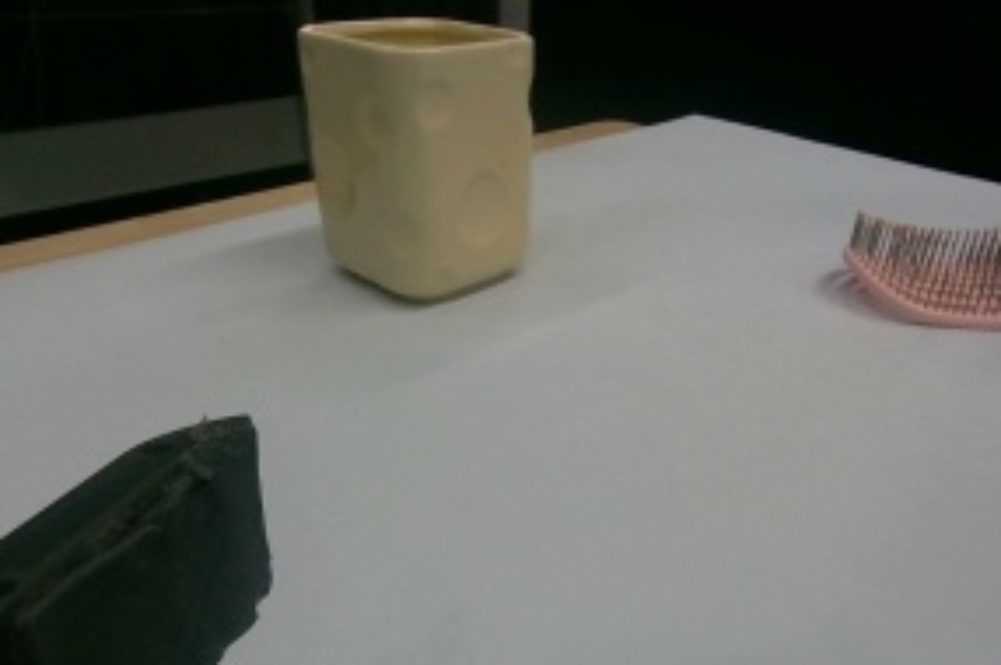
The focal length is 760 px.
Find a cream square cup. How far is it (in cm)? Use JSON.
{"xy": [414, 78], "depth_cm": 29.5}
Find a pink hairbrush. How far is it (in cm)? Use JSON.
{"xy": [985, 278], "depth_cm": 37.1}
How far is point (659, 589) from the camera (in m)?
0.21
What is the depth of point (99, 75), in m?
1.49
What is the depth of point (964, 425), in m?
0.29
